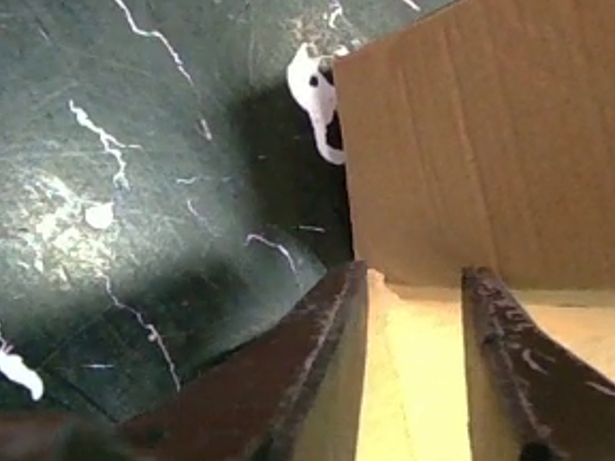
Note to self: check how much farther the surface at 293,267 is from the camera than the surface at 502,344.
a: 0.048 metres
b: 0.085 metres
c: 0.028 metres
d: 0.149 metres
b: 0.085 metres
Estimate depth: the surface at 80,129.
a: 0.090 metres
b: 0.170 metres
b: 0.170 metres
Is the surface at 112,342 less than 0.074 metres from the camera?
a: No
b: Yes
a: No
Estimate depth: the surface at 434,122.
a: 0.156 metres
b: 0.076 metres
a: 0.156 metres
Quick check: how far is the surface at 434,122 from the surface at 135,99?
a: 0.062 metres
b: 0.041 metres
a: 0.062 metres
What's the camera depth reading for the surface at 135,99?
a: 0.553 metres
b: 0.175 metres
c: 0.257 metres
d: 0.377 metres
b: 0.175 metres
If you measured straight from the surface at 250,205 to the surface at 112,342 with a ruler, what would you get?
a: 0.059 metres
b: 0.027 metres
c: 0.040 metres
c: 0.040 metres
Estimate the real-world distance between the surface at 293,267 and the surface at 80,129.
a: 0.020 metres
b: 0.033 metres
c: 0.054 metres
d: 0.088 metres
c: 0.054 metres
